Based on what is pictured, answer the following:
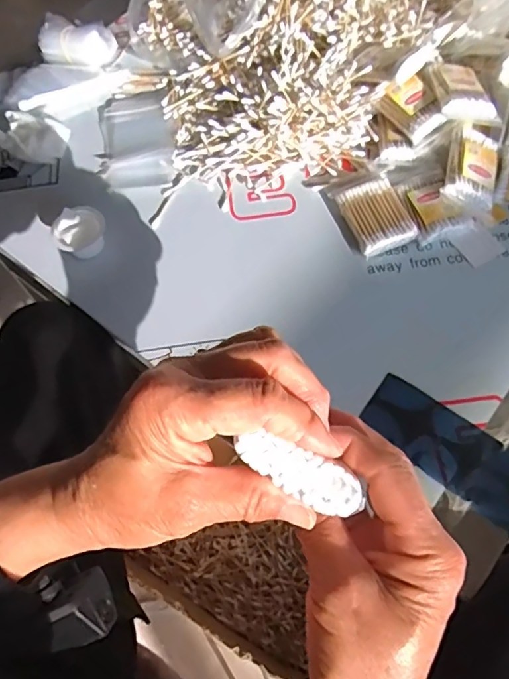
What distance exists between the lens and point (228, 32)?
0.604 meters

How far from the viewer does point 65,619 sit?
9.99 inches

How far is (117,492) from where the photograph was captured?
0.682 ft

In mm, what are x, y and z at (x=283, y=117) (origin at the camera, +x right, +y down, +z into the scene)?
(30, -234, 548)

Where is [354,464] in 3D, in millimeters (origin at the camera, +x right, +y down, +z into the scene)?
(46, 57, 237)

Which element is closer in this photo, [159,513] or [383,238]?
[159,513]

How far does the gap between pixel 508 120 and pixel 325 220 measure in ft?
0.680

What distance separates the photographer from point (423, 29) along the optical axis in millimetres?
590

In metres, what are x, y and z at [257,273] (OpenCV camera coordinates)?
(0.003, -0.067, 0.526)

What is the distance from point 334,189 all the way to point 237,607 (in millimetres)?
605

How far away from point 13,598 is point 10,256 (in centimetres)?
41.9

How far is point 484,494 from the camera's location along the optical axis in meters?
0.415

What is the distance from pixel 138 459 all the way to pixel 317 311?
1.086ft

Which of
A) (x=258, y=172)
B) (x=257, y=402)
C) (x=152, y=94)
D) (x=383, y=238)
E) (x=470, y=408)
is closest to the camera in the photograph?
(x=257, y=402)

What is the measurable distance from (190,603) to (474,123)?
0.734 m

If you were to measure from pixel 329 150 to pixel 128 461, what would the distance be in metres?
0.456

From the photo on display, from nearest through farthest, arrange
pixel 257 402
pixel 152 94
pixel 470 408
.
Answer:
pixel 257 402, pixel 470 408, pixel 152 94

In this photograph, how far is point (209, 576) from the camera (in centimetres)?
78.9

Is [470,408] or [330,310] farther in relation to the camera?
[330,310]

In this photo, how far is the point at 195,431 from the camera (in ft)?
0.666

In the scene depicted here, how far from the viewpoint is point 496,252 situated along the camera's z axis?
20.13 inches

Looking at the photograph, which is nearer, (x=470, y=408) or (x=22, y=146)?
(x=470, y=408)

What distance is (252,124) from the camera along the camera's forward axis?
0.561 meters
